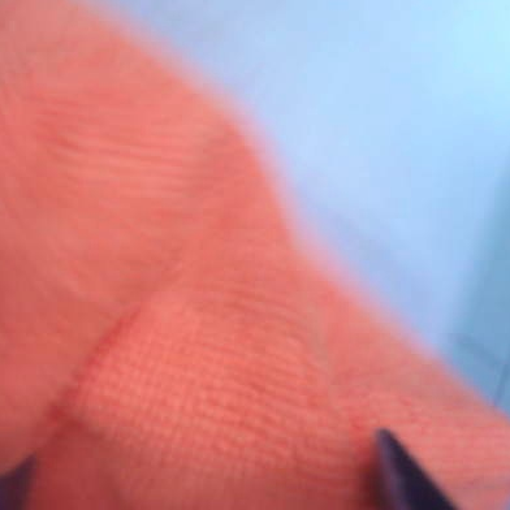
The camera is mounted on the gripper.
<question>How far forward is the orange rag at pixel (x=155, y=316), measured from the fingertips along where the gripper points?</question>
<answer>1.7 cm.</answer>
